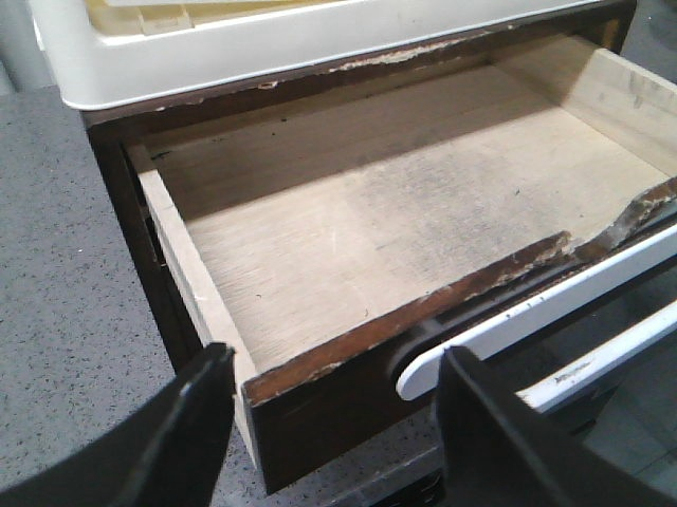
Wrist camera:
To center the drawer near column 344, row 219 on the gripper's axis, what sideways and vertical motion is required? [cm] Go 0.6 centimeters right and 2.9 centimeters down.
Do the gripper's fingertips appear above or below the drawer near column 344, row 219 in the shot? In the shot, the gripper's fingertips are below the drawer near column 344, row 219.
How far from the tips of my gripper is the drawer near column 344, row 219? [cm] 19.6 centimeters away.
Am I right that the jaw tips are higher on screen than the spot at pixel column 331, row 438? Yes.
